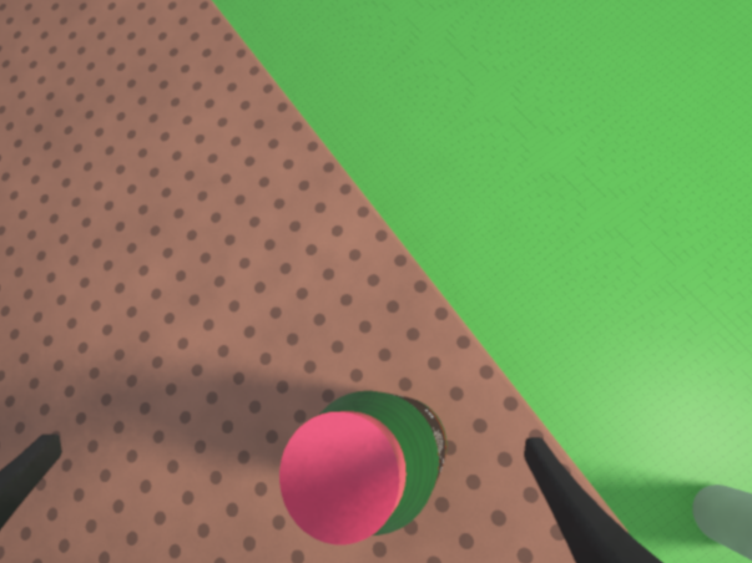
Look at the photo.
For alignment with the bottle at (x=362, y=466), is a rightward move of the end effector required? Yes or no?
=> Yes
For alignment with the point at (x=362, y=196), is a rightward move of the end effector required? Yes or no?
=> Yes
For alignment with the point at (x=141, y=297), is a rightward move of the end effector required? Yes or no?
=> No
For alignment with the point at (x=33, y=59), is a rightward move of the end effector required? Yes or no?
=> No
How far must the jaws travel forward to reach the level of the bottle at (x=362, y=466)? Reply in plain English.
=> Ignoring sideways offset, the bottle at (x=362, y=466) is ahead of the fingertips along the approach axis by 1.6 cm.
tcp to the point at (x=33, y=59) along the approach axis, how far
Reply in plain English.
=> Moving straight along its axis, the tool tip reaches the level of the point at (x=33, y=59) after 31.4 cm.
